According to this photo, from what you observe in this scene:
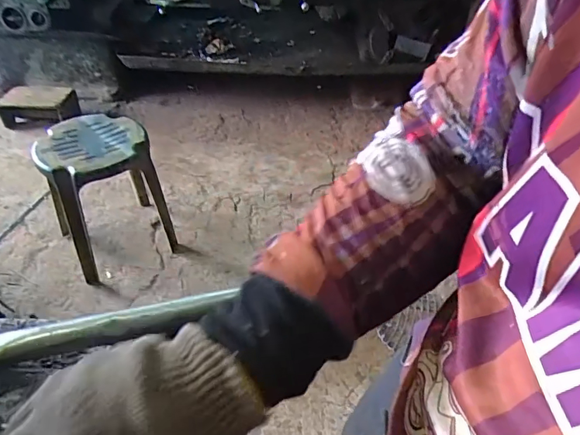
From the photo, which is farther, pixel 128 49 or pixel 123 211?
pixel 128 49

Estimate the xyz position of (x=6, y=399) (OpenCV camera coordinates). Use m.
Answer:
(-0.198, 0.127, 0.317)

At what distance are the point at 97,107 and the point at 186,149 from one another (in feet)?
2.270

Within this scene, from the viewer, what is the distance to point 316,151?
6.710ft

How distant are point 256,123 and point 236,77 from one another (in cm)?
23.7

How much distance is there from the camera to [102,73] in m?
2.327

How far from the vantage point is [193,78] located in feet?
7.250

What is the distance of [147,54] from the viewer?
2.061 m

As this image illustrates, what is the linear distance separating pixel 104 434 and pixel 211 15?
8.218 ft

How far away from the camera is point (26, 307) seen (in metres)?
1.469

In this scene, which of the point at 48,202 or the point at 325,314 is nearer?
the point at 325,314

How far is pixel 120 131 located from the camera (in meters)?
1.397

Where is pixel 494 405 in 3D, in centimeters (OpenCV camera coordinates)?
(9.4, 8.6, 20.8)

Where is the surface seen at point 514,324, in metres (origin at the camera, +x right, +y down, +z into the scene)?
(0.112, 0.054, 0.227)

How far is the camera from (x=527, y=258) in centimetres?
21.4

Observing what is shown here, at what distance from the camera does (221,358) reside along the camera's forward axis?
23.9cm

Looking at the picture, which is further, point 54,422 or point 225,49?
point 225,49

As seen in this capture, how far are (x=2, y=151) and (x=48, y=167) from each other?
0.966m

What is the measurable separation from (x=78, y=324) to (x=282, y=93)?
2.143 m

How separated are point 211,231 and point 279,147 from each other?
0.575 metres

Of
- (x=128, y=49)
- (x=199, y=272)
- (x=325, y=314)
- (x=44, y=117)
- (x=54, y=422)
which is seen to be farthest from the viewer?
(x=44, y=117)

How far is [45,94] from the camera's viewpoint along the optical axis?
2.172 m

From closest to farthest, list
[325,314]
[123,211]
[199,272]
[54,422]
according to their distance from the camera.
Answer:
[54,422] → [325,314] → [199,272] → [123,211]
